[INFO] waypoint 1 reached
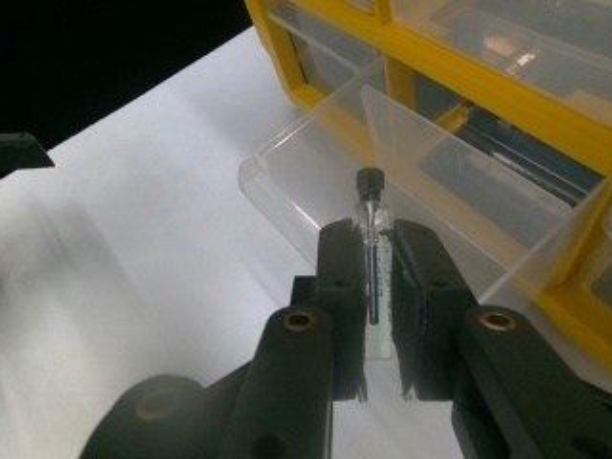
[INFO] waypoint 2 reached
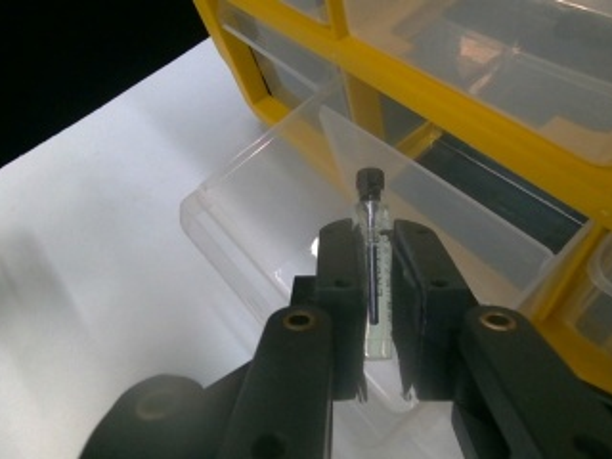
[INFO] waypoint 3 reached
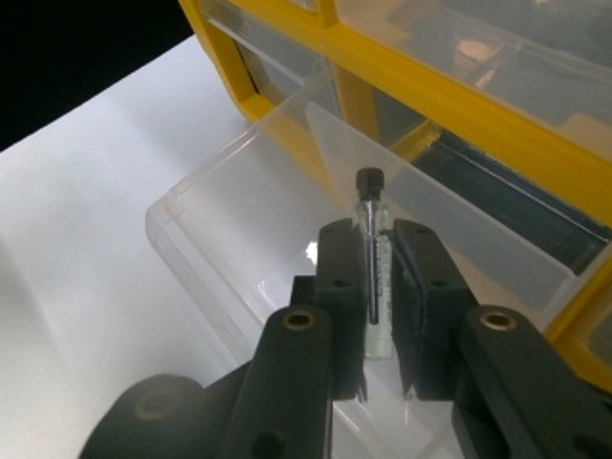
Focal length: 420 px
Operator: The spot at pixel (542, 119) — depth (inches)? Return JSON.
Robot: {"value_in": 4.1}
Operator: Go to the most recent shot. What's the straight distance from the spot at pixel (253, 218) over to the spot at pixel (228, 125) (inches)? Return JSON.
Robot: {"value_in": 3.8}
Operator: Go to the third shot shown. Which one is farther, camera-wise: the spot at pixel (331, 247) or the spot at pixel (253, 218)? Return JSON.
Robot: {"value": "spot at pixel (253, 218)"}
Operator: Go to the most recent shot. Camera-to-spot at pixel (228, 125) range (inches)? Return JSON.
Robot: {"value_in": 12.8}
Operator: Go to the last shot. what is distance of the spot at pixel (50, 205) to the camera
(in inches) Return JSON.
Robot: {"value_in": 12.9}
